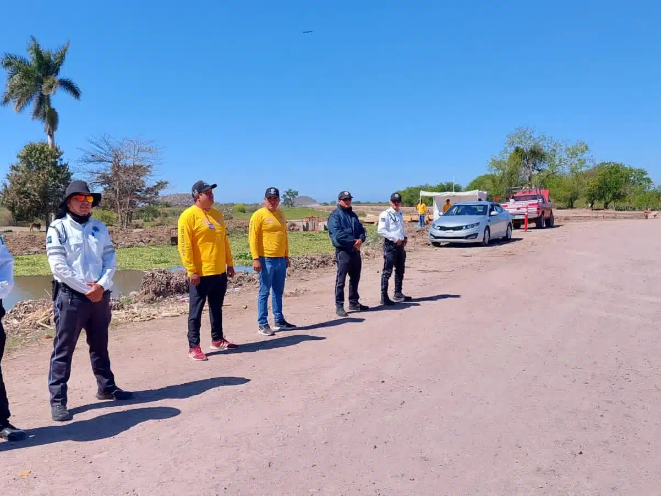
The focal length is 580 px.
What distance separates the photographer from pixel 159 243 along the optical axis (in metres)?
29.3

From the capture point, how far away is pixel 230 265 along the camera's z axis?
6.92 m

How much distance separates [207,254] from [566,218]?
38848 millimetres

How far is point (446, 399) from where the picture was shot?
508 cm

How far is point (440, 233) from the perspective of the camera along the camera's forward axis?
66.1 ft

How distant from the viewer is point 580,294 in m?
10.3

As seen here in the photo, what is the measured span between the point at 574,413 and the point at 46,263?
66.2 ft

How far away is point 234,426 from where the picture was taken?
4512 mm

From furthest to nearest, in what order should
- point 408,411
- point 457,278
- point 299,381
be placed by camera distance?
point 457,278, point 299,381, point 408,411

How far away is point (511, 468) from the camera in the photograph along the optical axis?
3.78 meters

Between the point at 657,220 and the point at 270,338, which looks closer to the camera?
the point at 270,338

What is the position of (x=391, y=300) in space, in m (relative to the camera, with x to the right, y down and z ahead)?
(1.02, 0.90, 9.84)

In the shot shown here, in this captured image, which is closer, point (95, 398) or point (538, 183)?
point (95, 398)

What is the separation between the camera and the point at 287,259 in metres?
7.90

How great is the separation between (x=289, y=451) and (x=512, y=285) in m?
8.33

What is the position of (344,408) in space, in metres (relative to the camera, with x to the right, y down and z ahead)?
(0.11, 1.35, 4.87)

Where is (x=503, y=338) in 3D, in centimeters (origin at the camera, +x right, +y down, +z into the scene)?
(215, 112, 729)

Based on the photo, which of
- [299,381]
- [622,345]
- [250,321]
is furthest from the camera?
[250,321]

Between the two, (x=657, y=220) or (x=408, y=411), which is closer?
(x=408, y=411)

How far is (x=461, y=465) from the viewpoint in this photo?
3.82 m

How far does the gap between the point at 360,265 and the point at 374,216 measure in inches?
1537

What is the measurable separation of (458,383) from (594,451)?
158 centimetres

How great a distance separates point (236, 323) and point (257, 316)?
1.80ft
